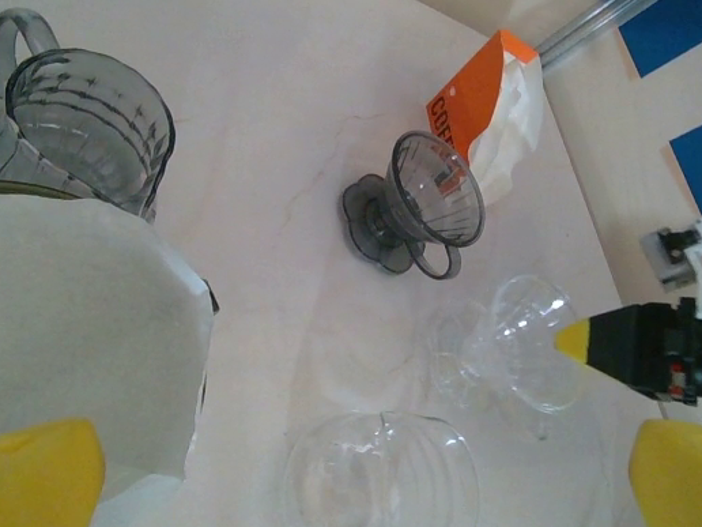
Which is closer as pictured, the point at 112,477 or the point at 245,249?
the point at 112,477

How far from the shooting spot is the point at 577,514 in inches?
20.68

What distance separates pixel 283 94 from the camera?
1.568ft

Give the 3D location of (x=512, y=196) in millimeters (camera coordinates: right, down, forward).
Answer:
(203, -84, 670)

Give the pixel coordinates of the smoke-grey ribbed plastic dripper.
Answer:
(419, 194)

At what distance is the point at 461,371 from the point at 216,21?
0.381m

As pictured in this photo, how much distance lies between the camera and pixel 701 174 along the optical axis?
0.734 meters

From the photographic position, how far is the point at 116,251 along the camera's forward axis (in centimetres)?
16.1

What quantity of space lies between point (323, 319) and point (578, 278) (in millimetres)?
434

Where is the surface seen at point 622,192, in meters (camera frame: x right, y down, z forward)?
(0.420, -0.109, 0.814)

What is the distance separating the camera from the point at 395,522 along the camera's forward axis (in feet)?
1.286

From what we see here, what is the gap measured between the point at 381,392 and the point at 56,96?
300mm

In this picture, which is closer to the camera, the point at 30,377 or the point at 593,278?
the point at 30,377

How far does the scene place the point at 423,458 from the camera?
43.0 centimetres

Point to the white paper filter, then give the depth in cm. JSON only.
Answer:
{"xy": [59, 316], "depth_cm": 17.2}

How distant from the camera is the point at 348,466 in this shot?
384 mm

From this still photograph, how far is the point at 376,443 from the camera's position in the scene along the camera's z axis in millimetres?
406

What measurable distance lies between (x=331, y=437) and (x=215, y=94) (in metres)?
0.280

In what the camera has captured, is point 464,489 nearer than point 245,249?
No
